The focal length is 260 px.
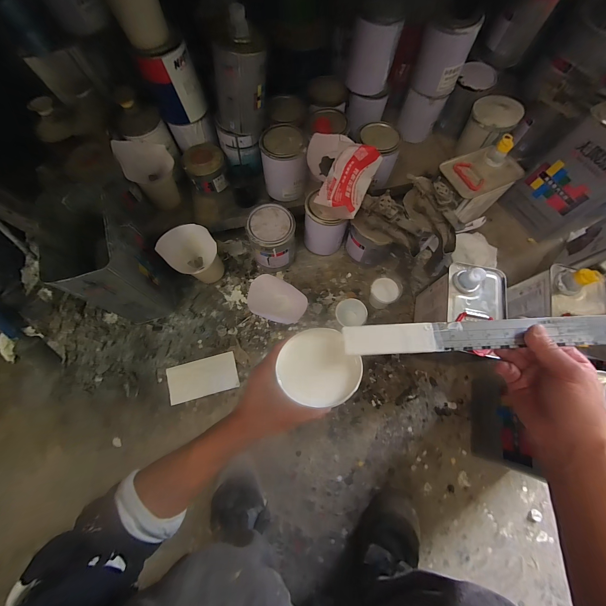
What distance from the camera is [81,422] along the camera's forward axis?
1.795ft

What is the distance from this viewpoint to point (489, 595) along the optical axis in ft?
0.722

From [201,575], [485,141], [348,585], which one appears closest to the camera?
[201,575]

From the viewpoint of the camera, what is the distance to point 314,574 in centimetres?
49.7

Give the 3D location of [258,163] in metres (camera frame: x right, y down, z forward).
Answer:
(-0.110, -0.344, 0.646)

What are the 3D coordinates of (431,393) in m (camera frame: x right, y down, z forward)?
(0.292, 0.205, 0.596)

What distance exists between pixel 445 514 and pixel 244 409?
1.684ft

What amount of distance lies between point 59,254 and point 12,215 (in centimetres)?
11.8

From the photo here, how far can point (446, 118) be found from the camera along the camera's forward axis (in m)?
0.724

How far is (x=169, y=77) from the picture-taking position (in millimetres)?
501

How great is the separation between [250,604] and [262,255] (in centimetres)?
53.6

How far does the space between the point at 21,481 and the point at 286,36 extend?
3.549 ft

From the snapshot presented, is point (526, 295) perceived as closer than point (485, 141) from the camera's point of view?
Yes

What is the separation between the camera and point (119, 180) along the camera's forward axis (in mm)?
564

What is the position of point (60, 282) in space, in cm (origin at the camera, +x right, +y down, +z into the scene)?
(-36.2, -3.1, 39.0)

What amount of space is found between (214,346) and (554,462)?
0.584m

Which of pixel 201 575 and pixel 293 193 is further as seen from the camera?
pixel 293 193

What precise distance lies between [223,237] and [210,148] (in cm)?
20.8

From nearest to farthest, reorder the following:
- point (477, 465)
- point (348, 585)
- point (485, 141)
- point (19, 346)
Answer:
point (19, 346) < point (348, 585) < point (477, 465) < point (485, 141)

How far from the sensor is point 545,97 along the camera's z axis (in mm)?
638

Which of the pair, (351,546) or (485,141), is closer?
(351,546)

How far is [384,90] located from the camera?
647 mm

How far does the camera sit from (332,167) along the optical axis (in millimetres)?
498
